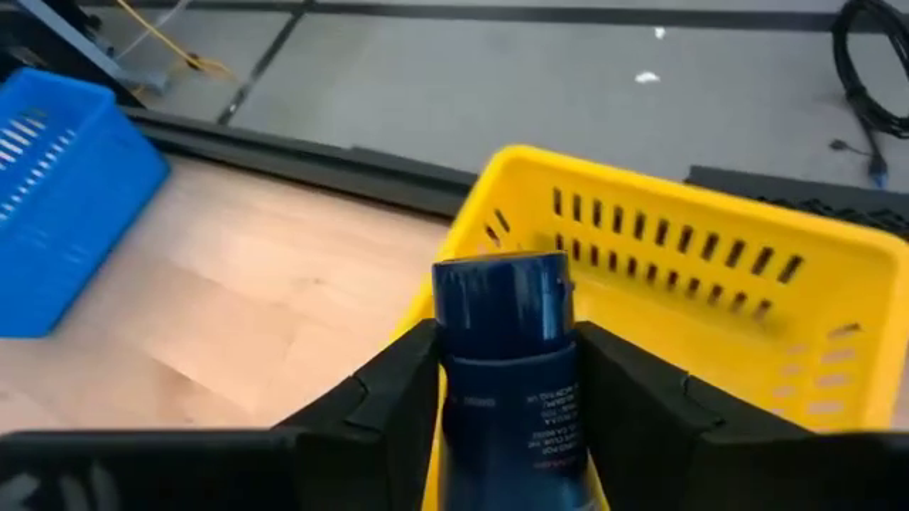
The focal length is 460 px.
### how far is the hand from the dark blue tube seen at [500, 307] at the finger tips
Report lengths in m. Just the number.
0.025

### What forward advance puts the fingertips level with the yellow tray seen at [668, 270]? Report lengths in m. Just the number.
0.049

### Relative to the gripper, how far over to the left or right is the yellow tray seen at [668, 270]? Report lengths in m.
0.060 right

